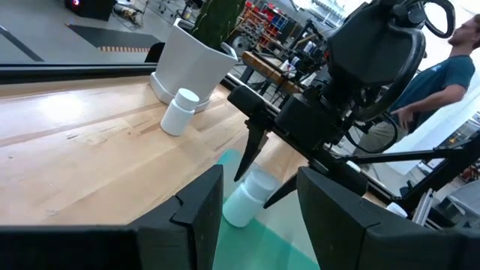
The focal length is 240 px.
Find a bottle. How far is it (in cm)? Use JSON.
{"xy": [181, 109], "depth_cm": 38.4}
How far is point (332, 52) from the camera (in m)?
0.212
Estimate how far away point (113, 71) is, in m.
0.452
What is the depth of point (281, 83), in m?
1.820
